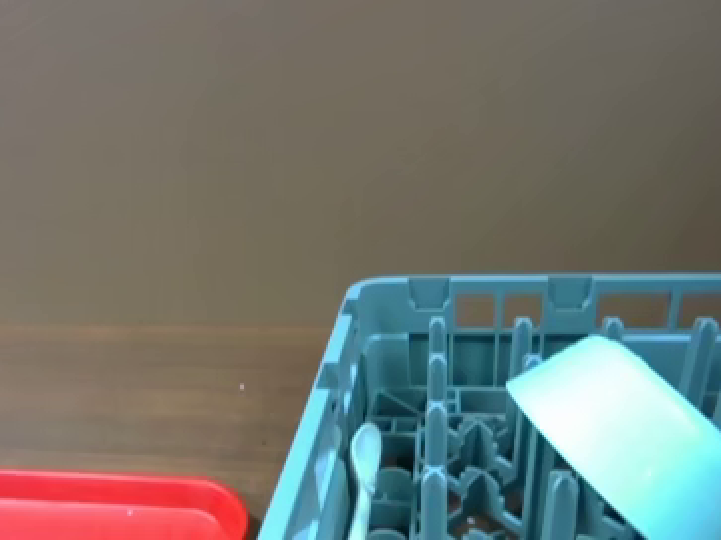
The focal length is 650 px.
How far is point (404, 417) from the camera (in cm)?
44.5
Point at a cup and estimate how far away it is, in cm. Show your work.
Position in the image: (644, 447)
Endpoints: (597, 490), (686, 399)
Span in the image = sqrt((686 - 597)**2 + (490 - 399)**2) = 127 px
Physical span ~ 5.2 cm
Distance from the camera = focal length * physical span / span in the image = 650 * 5.2 / 127 = 26.6 cm
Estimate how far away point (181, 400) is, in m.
0.533
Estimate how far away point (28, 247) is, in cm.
66.2
